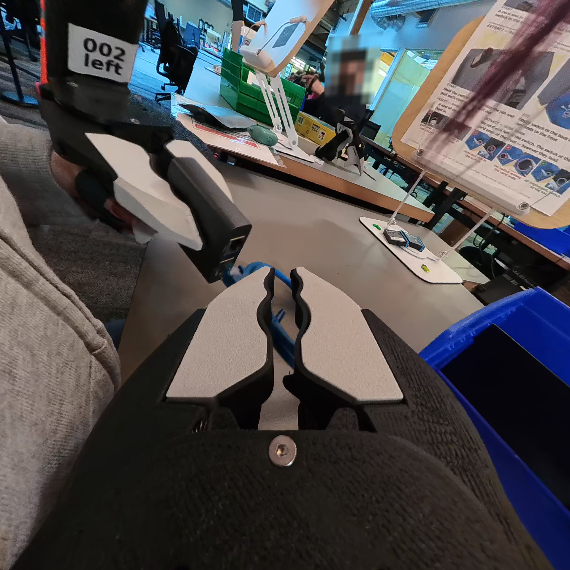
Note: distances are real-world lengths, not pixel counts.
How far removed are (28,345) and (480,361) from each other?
0.319m

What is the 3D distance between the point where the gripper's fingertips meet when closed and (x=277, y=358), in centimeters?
8.8

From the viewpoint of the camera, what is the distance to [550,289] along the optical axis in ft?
4.364

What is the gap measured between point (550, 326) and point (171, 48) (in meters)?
4.262

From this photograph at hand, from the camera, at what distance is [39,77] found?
7.825ft

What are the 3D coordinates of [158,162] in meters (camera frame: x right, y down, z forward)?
(-0.097, -0.093, 0.182)

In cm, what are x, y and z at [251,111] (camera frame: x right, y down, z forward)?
(-10.5, -53.6, 73.8)

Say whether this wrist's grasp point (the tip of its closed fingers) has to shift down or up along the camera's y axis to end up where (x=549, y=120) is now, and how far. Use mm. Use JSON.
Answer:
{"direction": "up", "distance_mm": 252}

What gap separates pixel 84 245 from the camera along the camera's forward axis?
1.103 metres

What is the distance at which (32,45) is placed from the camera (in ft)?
8.931

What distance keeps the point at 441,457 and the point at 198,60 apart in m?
2.581

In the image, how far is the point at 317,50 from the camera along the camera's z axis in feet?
16.364

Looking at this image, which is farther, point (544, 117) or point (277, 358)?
point (544, 117)

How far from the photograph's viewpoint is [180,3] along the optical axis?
14.280ft

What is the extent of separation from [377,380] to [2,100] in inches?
123.64

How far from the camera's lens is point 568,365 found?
0.277m

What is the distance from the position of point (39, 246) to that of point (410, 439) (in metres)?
1.444

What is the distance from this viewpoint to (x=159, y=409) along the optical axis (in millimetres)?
61

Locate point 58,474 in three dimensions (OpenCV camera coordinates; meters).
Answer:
(-0.066, 0.056, 0.070)

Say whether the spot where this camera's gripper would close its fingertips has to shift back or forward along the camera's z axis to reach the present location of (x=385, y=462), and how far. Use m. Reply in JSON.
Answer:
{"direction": "back", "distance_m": 0.096}

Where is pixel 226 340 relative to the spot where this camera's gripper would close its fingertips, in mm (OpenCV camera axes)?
(-19, 27, -63)

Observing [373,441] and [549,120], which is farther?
[549,120]

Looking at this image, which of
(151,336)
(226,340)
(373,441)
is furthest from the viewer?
(151,336)

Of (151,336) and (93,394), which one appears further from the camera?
(151,336)

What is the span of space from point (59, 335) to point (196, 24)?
22.216 feet

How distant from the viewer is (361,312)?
94mm

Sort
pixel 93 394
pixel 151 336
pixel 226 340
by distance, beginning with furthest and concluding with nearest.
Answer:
pixel 151 336 → pixel 93 394 → pixel 226 340
